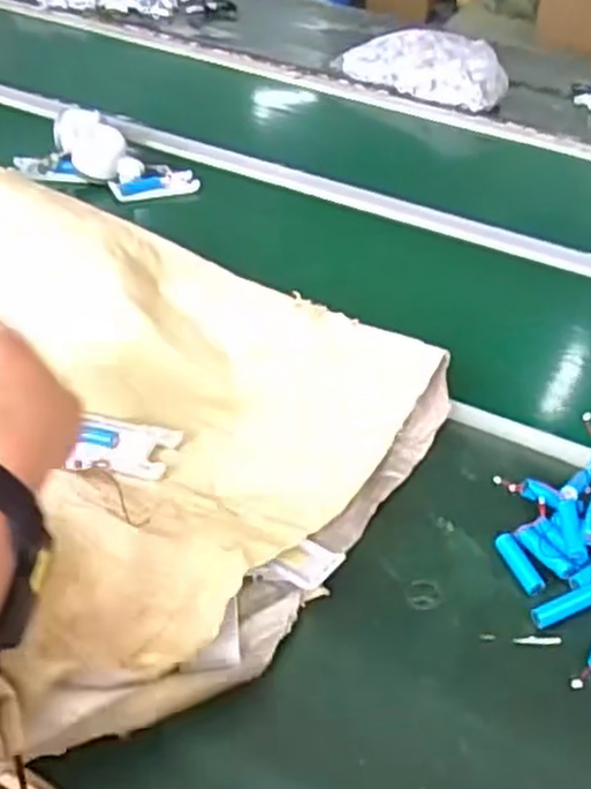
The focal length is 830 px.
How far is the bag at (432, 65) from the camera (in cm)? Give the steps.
Endpoints: (342, 53), (507, 92)
True size ~ 27.9 cm
Size in the image = sqrt((507 - 342)**2 + (92 - 53)**2) = 170 px
Depth = focal length * true size / size in the image = 830 * 27.9 / 170 = 136.2 cm
